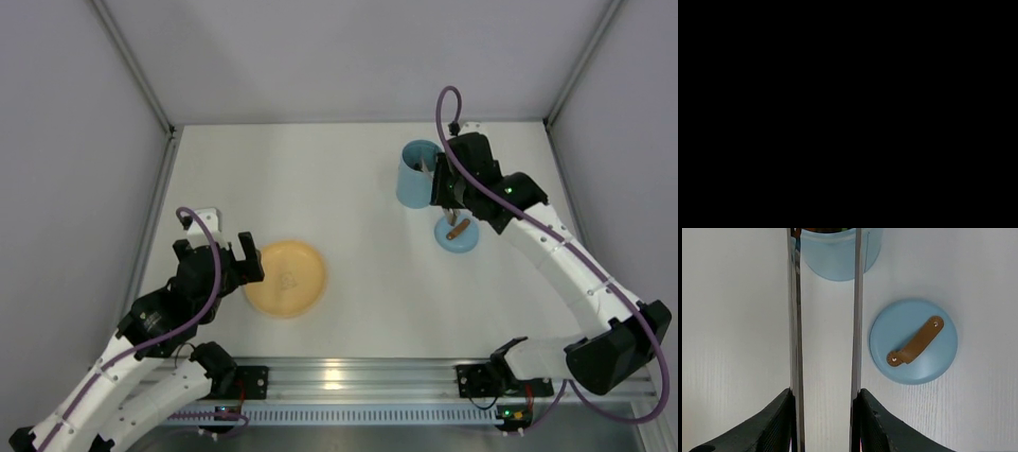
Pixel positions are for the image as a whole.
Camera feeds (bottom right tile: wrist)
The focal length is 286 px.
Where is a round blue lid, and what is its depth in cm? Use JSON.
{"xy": [913, 341], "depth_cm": 33.6}
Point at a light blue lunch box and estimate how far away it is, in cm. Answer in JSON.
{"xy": [830, 245], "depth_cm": 24.1}
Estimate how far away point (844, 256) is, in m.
0.28
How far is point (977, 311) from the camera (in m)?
0.36
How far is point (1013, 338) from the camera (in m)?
0.35
